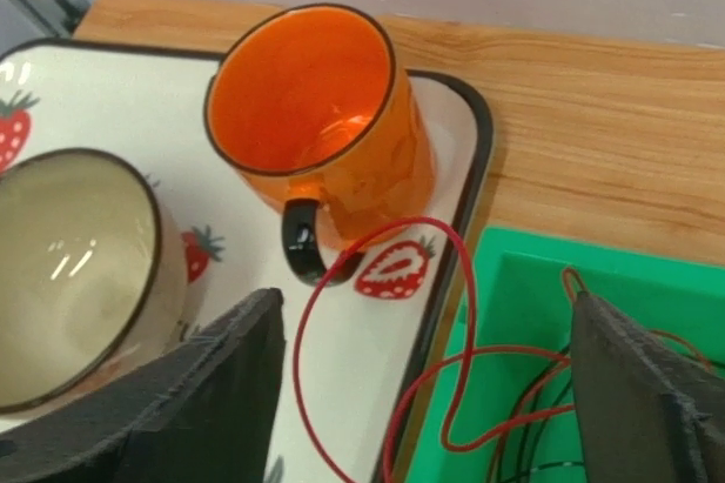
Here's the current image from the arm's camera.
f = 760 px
Can you tell whether the shiny orange cup is broader than 120 mm? (Y/N)
N

What depth does the camera see the strawberry-print tray at (millimetres)?
480 mm

How far away from the viewer does the shiny orange cup sit (millimetres)?
389 mm

